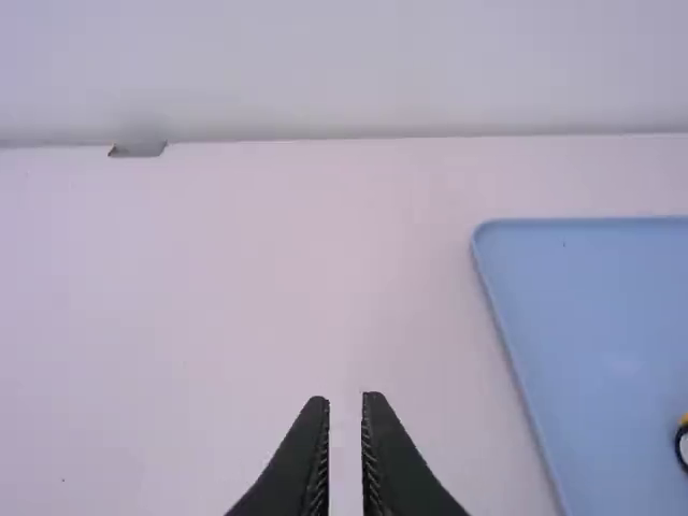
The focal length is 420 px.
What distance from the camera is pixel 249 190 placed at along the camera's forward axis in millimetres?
449

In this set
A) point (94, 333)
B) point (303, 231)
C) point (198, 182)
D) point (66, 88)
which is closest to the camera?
point (94, 333)

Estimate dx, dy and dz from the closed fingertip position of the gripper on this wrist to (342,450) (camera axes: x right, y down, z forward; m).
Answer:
(-0.002, 0.077, 0.156)

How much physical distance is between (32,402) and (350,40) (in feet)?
1.47

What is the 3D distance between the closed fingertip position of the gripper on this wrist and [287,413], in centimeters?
18.8

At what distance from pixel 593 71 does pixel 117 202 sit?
22.13 inches

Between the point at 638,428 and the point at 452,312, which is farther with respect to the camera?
the point at 452,312

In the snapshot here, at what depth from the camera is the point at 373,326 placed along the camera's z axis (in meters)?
0.32

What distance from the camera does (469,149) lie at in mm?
508

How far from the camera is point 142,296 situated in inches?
13.44

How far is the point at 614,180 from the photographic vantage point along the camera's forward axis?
1.500 ft

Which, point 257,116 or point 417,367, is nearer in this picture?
point 417,367

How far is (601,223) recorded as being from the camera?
0.40 meters

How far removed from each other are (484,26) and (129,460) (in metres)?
0.52

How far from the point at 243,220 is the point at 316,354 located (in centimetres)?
17.2

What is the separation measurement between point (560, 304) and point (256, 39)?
1.358 ft

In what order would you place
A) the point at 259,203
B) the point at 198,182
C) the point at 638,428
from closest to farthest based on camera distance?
1. the point at 638,428
2. the point at 259,203
3. the point at 198,182

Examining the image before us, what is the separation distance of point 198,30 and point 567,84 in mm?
437

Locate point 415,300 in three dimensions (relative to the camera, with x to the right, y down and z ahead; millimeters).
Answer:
(56, 30, 336)

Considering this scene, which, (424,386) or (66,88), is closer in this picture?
(424,386)

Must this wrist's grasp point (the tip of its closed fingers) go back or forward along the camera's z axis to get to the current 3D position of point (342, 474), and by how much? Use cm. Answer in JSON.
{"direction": "forward", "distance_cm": 14.6}

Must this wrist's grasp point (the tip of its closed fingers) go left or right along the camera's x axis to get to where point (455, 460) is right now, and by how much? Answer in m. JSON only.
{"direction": "right", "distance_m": 0.064}

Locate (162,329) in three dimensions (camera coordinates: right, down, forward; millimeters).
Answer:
(-138, 50, 317)

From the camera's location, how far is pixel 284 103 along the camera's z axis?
51.8cm

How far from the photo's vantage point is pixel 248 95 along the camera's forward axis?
0.51 metres

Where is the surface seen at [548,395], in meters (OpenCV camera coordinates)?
(0.133, 0.086, 0.273)

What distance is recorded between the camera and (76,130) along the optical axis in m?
0.54
